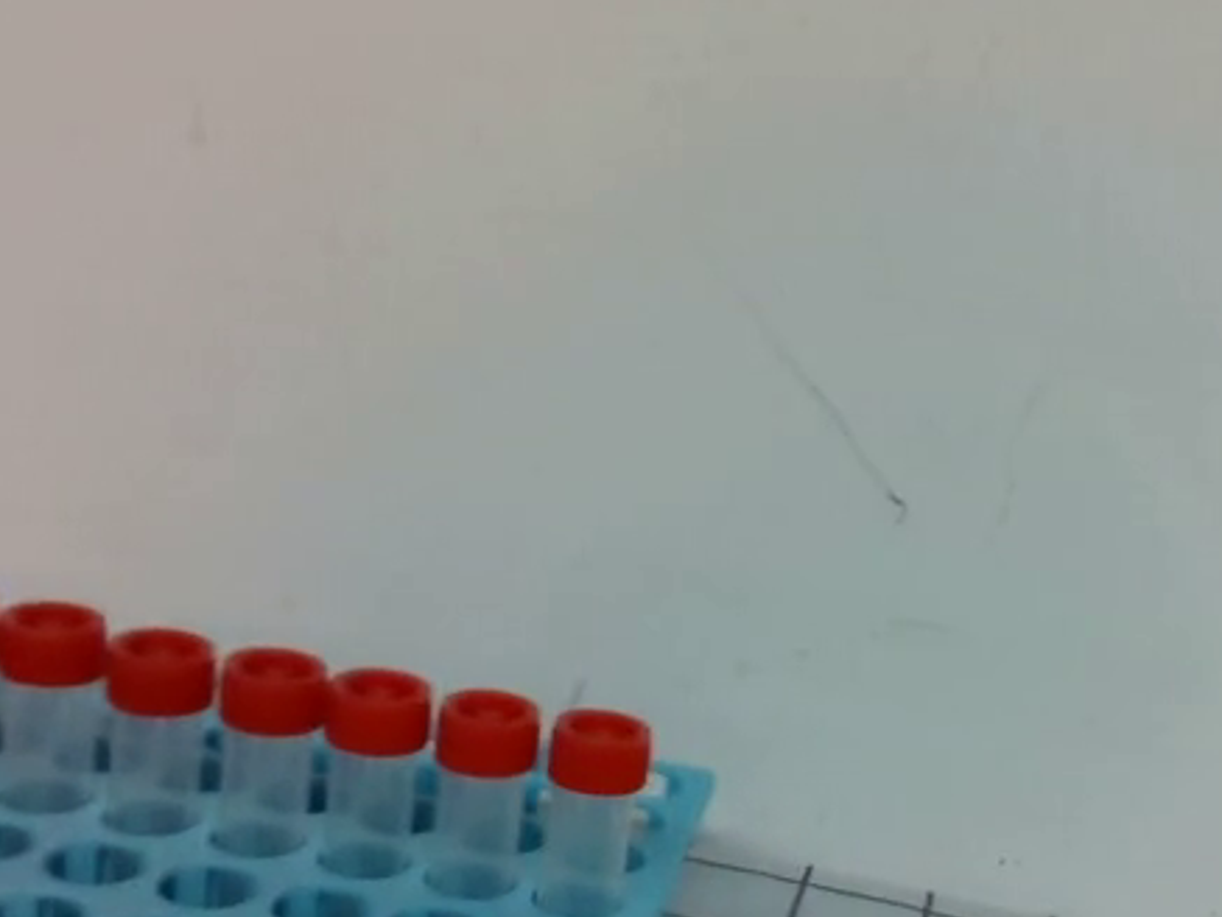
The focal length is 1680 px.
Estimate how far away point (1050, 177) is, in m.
0.574
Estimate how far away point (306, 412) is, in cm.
63.8
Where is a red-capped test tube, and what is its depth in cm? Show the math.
Position in the image: (597, 750)
Endpoints: (548, 808), (631, 820)
Apparent span = sqrt((631 - 548)^2 + (820 - 808)^2) = 84 px
Actual span: about 2.7 cm
Depth = focal length * actual span / apparent span = 1680 * 2.7 / 84 = 54.0 cm
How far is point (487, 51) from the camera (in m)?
0.583
